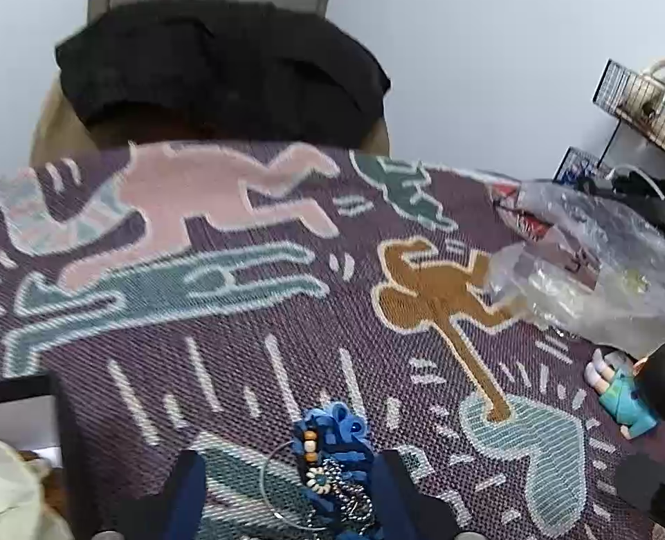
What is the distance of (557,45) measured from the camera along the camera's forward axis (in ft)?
2.540

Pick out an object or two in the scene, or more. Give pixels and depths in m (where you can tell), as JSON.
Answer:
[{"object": "small black-haired figurine", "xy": [643, 388], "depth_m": 0.261}, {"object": "crumpled clear plastic bag", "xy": [608, 277]}, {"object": "black-draped chair", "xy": [224, 70], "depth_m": 0.538}]

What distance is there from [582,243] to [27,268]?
48.9 cm

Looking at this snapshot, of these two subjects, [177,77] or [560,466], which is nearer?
[560,466]

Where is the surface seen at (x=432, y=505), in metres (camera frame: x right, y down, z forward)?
(0.024, 0.052, 0.084)

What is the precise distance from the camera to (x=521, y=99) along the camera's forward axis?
0.898 m

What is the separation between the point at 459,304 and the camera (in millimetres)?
340

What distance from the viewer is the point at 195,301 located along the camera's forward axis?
0.267 meters

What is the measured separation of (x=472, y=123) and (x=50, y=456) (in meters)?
1.126

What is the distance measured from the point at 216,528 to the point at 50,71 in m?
1.587

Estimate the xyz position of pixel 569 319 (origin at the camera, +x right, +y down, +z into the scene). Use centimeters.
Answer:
(19.0, 3.1, 30.3)

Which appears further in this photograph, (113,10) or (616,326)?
(113,10)

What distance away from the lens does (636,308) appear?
297mm

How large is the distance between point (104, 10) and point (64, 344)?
4.725ft

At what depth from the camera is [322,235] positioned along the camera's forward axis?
0.368 meters

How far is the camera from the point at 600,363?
320 millimetres

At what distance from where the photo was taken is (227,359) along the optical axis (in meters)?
0.239

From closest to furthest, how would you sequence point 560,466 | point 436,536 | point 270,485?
point 436,536 → point 270,485 → point 560,466
